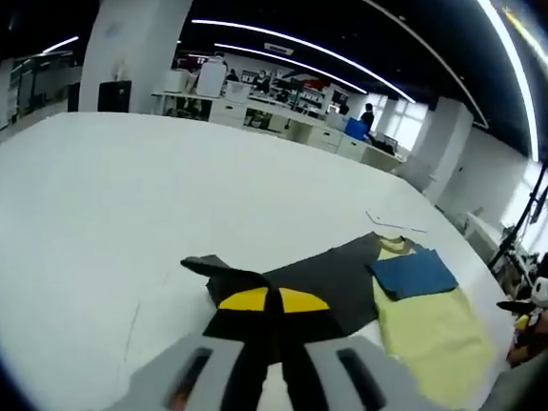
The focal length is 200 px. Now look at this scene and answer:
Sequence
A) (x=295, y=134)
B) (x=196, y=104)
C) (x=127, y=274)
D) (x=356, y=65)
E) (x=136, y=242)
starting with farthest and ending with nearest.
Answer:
(x=356, y=65)
(x=196, y=104)
(x=295, y=134)
(x=136, y=242)
(x=127, y=274)

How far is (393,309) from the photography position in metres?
0.23

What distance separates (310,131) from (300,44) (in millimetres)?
4091

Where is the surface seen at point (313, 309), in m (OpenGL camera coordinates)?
(0.019, -0.050, -0.087)

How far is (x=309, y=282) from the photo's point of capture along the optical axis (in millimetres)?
254

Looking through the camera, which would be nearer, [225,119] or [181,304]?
[181,304]

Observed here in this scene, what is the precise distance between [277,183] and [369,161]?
2667mm

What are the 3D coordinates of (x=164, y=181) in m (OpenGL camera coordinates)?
(-0.215, 0.047, -0.352)

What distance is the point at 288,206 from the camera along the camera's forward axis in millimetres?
409

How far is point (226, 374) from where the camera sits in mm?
44

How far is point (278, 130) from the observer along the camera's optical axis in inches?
184.24

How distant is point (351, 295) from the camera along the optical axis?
250mm

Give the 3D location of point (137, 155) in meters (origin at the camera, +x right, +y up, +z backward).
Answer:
(-0.339, 0.123, -0.406)

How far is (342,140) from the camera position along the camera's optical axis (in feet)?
7.51

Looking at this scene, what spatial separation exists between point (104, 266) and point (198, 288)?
0.12 meters

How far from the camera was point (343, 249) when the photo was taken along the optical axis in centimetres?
33.5

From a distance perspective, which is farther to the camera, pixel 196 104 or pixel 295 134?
pixel 196 104

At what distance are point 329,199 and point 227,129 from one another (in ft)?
1.85

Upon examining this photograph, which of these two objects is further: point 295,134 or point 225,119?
point 295,134

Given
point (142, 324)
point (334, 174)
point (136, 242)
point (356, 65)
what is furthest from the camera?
point (356, 65)

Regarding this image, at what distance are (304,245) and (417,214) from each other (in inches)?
24.39

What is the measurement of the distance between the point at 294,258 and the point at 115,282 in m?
0.24

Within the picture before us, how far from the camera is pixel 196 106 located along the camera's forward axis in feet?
11.24
